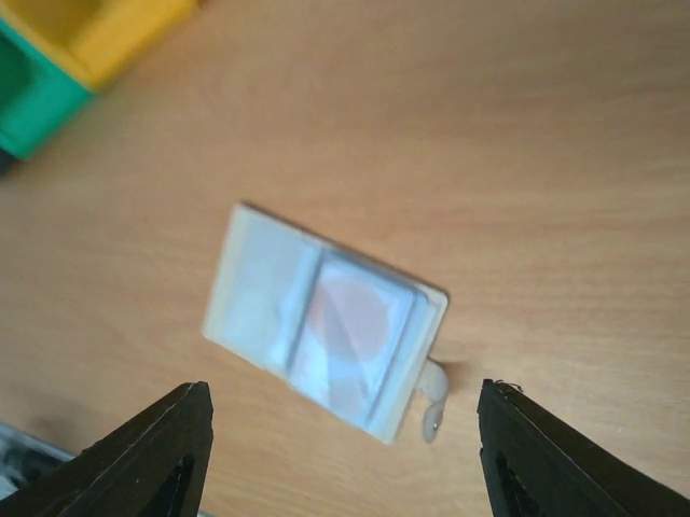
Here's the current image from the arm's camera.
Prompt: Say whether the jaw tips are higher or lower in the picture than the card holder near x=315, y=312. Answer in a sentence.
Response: In the picture, the jaw tips appear lower than the card holder near x=315, y=312.

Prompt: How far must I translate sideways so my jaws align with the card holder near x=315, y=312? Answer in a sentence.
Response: The left-right offset of the card holder with respect to the end effector is 2.0 centimeters left.

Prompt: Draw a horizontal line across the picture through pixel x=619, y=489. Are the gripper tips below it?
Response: No.

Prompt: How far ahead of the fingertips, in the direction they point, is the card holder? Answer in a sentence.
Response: Looking down the gripper's axis, the fingertips are behind the card holder by 16.3 centimeters.

